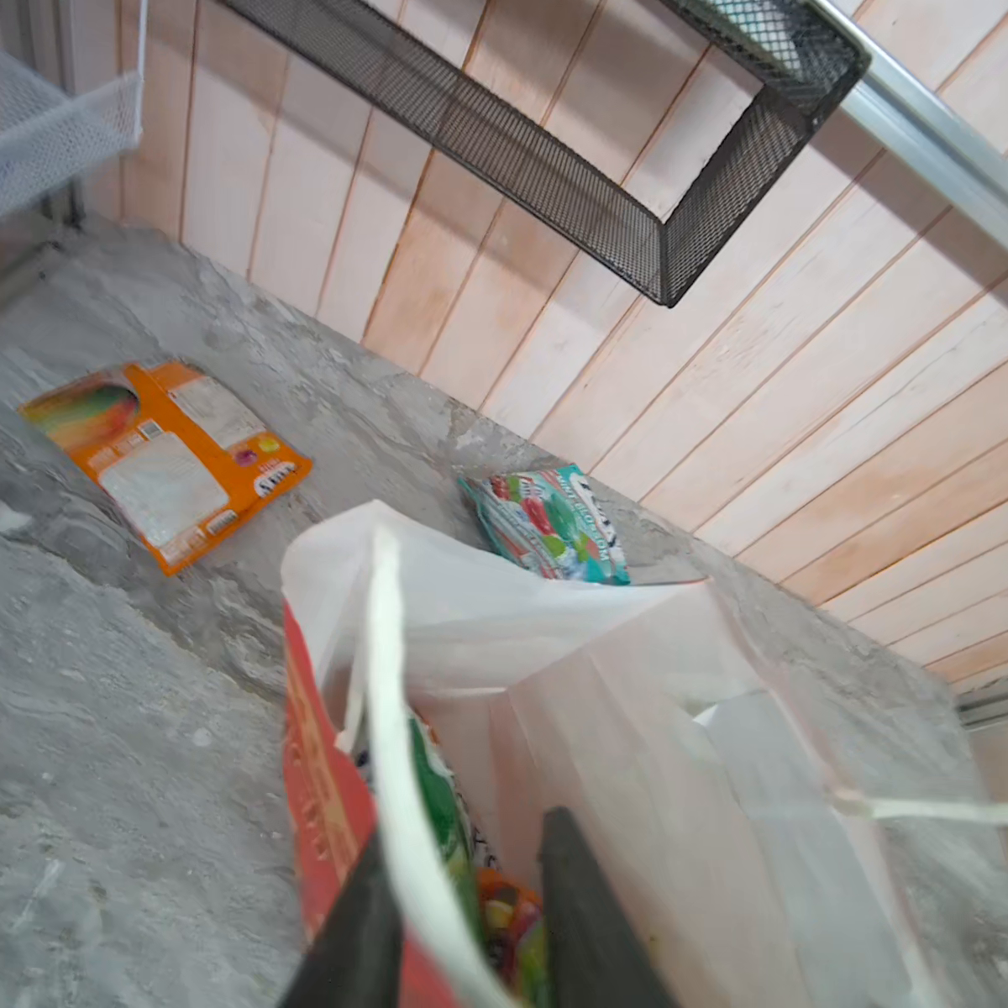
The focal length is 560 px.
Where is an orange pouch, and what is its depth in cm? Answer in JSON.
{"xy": [155, 428], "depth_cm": 40.1}
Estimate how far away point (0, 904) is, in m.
0.27
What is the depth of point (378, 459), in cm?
51.6
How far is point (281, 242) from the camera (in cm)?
52.3
